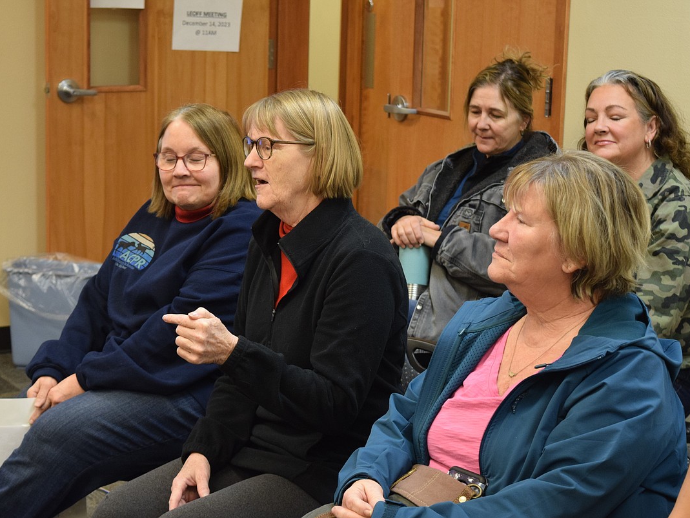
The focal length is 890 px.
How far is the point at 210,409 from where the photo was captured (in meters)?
1.90

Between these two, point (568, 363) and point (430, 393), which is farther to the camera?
point (430, 393)

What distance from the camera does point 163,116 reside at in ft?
14.3

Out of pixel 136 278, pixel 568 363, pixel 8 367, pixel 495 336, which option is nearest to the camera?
pixel 568 363

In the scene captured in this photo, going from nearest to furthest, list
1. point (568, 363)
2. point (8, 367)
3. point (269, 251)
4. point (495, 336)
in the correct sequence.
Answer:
1. point (568, 363)
2. point (495, 336)
3. point (269, 251)
4. point (8, 367)

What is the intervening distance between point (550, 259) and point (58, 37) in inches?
122

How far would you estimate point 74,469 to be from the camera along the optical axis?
2.02 metres

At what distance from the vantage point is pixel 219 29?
440 centimetres

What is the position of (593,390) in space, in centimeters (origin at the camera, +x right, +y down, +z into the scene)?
(38, 20, 134)

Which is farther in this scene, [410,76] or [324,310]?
[410,76]

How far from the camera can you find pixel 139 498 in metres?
1.81

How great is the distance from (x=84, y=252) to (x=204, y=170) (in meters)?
2.18

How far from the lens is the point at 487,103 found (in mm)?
2689

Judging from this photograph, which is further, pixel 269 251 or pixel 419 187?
pixel 419 187

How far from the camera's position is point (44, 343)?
2.33m

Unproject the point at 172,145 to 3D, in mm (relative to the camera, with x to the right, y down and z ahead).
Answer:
(-440, -291, 2268)

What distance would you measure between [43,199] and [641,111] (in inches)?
113

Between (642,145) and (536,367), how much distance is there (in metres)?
1.12

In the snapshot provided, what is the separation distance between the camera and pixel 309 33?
462 centimetres

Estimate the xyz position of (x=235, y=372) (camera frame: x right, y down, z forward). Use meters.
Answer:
(-0.20, 0.21, 1.63)

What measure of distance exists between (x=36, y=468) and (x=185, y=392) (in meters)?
0.37

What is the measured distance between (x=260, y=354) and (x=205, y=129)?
2.76ft

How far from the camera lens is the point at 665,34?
8.79 feet
